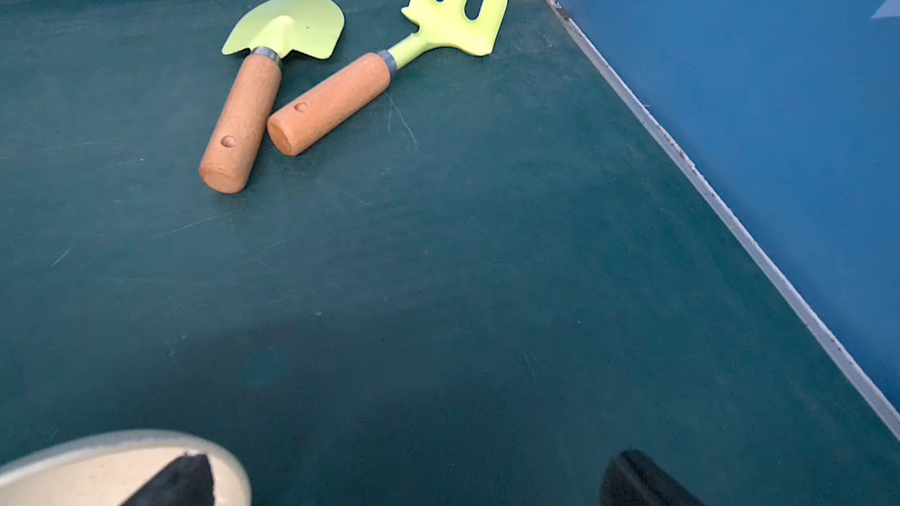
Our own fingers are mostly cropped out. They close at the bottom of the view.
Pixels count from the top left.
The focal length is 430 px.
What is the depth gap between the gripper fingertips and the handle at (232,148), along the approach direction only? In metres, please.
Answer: 0.167 metres
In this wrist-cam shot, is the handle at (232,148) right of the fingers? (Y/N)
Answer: N
